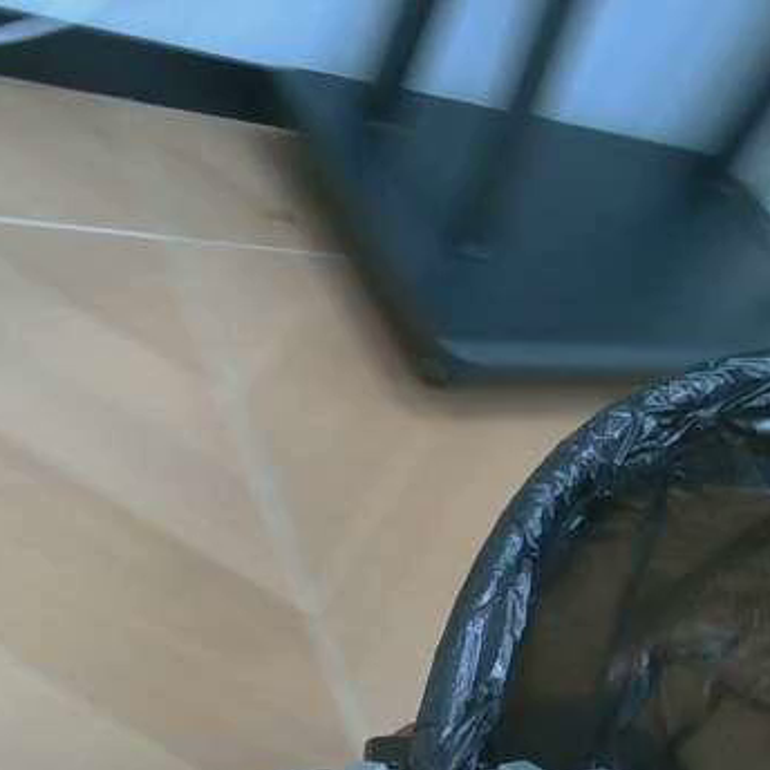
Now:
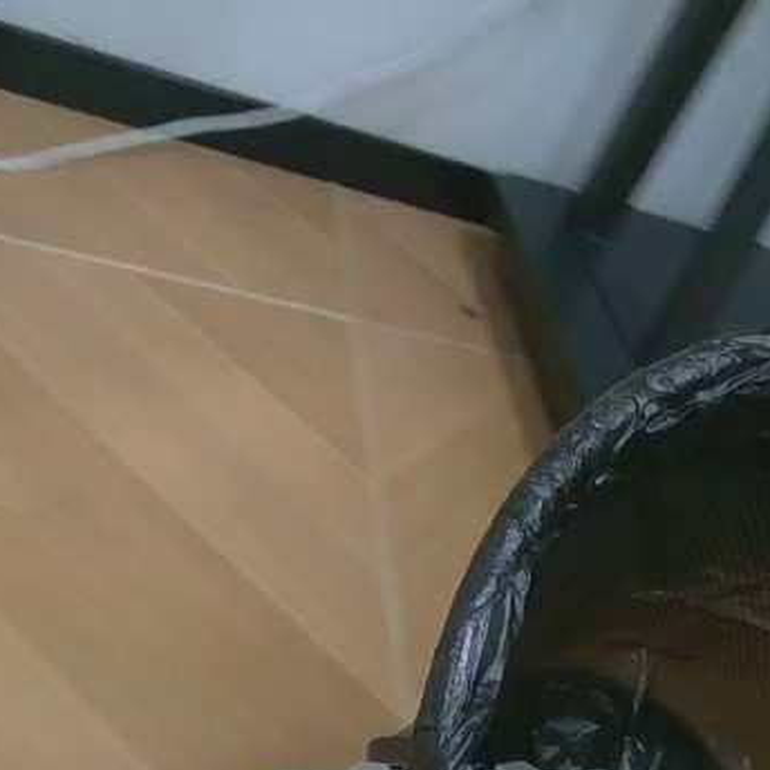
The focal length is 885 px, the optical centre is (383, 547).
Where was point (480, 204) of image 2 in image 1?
[270, 104]
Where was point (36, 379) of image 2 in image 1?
out of view
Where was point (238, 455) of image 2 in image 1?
[88, 392]
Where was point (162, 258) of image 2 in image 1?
out of view
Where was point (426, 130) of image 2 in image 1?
[200, 30]
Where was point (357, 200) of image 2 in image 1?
[140, 111]
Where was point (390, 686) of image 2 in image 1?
[290, 587]
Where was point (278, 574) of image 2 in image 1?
[158, 501]
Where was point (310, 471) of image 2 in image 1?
[163, 396]
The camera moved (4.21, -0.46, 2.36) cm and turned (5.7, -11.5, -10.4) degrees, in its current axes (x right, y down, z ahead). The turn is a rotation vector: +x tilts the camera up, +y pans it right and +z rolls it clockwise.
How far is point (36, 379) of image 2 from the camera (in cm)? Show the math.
Same point in image 1: out of view, so can't triangulate
Depth: about 61.6 cm
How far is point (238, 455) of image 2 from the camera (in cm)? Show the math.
Same point in image 1: (88, 392)
Lens distortion: small
Without the rotation = (88, 392) rotated by (-5.7, 11.5, 10.4) degrees = (300, 454)
Shift in x = 300 - 238 = 62 px
Pixels from centre = 300 - 383 = -83 px
Depth = (focal length * move right - pixels from centre * move ahead) / shift = (885 * 4.21 - (-83) * 2.36) / 62 = (3725.85 - (-195.88)) / 62 = 3921.73 / 62 = 63.3 cm
